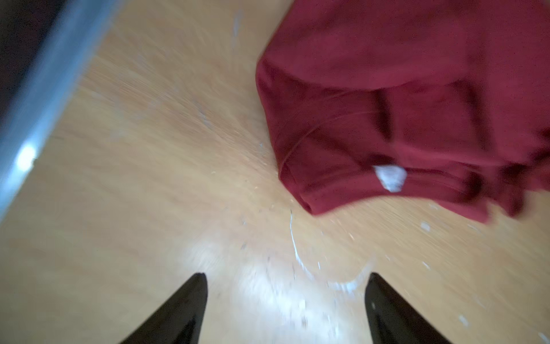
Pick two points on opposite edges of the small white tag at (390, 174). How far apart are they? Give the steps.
Actual size ≈ 2.2 cm
Opposite edges: (390, 165), (390, 191)
Size in the image = 191 − 165 = 26 px
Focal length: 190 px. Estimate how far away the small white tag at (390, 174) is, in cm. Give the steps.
Depth = focal length × actual size / size in the image = 190 × 2.2 / 26 = 16.1 cm
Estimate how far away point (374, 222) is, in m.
0.193
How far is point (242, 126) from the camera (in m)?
0.178
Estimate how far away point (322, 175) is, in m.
0.166
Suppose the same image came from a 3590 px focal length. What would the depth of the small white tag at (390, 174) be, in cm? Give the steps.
Depth = focal length × actual size / size in the image = 3590 × 2.2 / 26 = 303.8 cm
